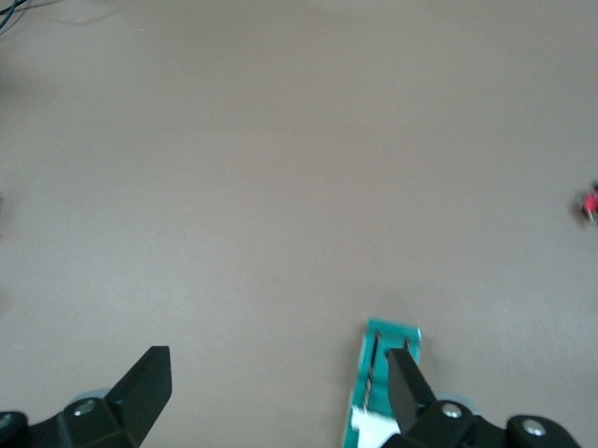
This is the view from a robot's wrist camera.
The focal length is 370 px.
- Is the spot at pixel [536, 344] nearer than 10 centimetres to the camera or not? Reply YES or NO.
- NO
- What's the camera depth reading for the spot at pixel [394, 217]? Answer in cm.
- 36.2 centimetres
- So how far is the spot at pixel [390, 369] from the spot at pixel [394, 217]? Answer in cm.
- 23.4 centimetres
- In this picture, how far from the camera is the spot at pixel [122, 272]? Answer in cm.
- 39.7 centimetres
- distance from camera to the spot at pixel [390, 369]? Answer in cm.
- 14.3 centimetres
